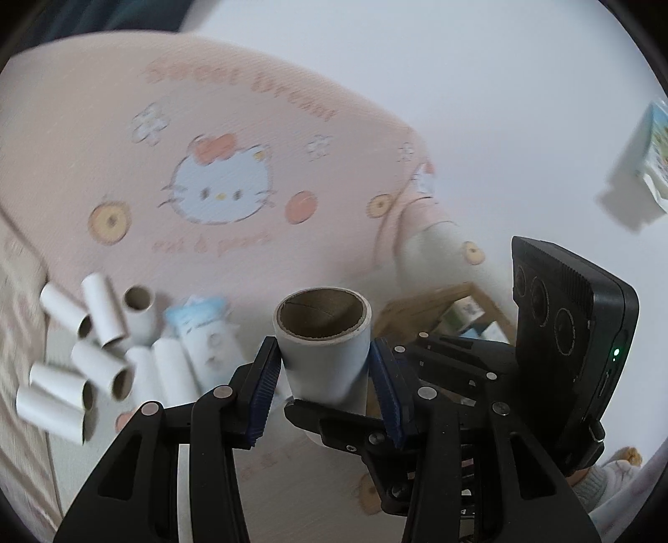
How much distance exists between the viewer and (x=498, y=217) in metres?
0.529

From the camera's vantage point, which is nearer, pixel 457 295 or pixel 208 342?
pixel 208 342

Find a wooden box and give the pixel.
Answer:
(454, 309)

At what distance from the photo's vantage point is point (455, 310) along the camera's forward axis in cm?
41.9

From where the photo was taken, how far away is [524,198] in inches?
18.79

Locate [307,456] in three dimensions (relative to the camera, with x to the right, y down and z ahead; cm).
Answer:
(-3.1, 24.4, 29.0)

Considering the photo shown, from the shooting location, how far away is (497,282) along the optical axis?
1.493ft

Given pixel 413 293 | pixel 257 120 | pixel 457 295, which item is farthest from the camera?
pixel 413 293

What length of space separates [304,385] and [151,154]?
36.3cm

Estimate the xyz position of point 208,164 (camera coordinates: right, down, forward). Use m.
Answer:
(-0.189, -0.174, 0.341)

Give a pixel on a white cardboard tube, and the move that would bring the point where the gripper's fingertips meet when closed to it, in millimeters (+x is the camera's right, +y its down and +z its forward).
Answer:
[323, 355], offset (-3, -2, -25)

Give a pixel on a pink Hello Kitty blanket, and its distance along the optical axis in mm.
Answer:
(221, 188), 373 mm

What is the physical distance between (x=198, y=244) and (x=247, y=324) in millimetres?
162

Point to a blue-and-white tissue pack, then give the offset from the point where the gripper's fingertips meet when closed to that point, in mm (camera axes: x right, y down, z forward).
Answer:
(205,334), offset (-169, 42, 182)

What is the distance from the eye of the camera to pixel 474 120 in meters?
0.525

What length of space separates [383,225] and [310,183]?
231 millimetres

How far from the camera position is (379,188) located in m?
0.589

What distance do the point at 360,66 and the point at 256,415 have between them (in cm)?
62.0

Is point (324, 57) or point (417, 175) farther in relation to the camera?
point (417, 175)

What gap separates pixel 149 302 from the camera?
0.253m

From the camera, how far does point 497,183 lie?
0.526 metres
